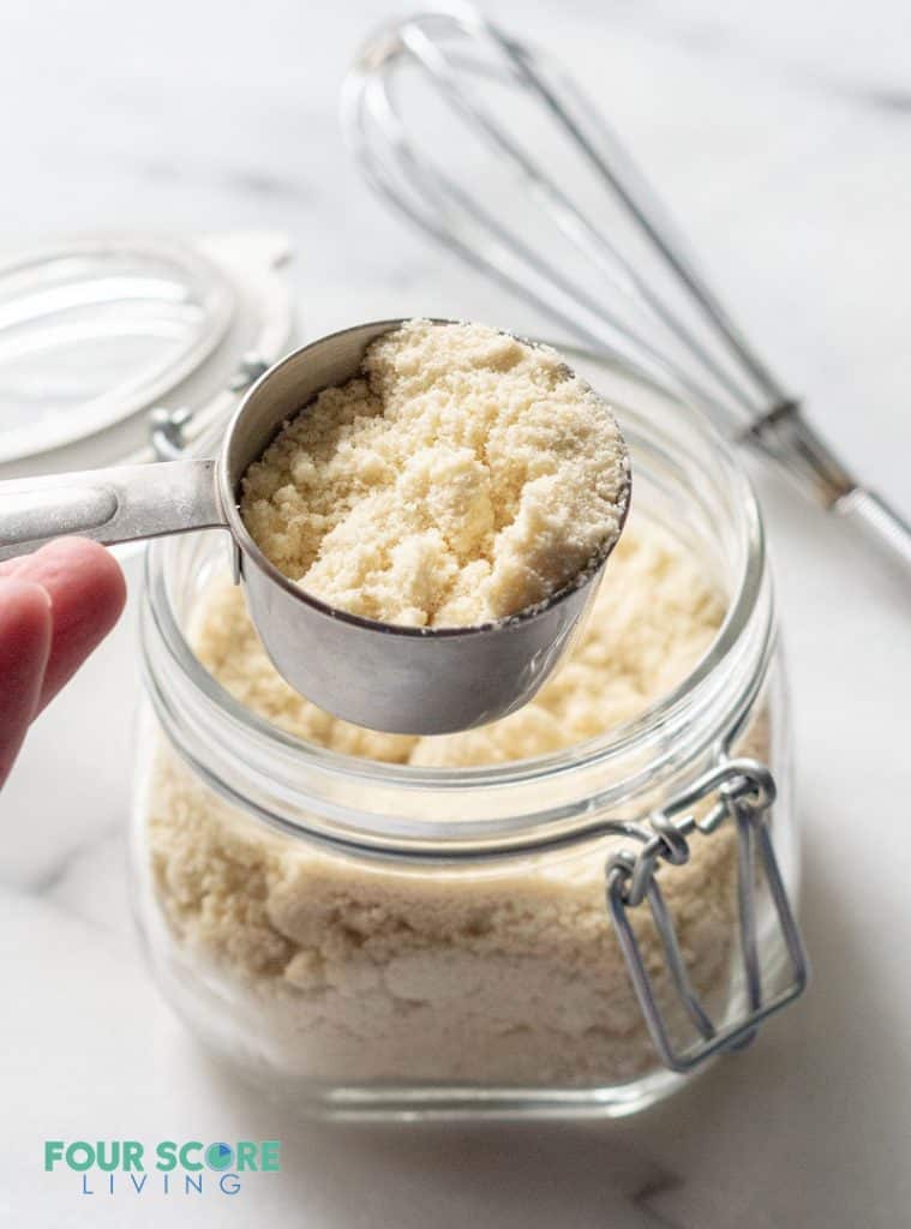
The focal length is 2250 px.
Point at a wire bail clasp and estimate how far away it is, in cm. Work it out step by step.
Location: (754, 859)
Endpoints: (697, 1066), (721, 761)
Apparent size = √((721 − 697)² + (1066 − 761)²) = 306 px
Real size ≈ 4.7 cm
Depth = focal length × real size ÷ apparent size = 2250 × 4.7 ÷ 306 = 34.6 cm
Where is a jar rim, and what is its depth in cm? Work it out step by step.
Location: (534, 763)
Endpoints: (234, 724), (760, 586)
Apparent size = √((760 − 234)² + (724 − 586)²) = 544 px
Real size ≈ 8.2 cm
Depth = focal length × real size ÷ apparent size = 2250 × 8.2 ÷ 544 = 33.9 cm
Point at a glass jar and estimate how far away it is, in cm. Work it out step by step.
Location: (484, 858)
Endpoints: (157, 969), (785, 760)
Apparent size = √((785 − 157)² + (969 − 760)²) = 662 px
Real size ≈ 10.6 cm
Depth = focal length × real size ÷ apparent size = 2250 × 10.6 ÷ 662 = 36.0 cm
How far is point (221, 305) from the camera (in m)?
0.483
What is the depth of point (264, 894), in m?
0.361
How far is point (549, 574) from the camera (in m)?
0.319
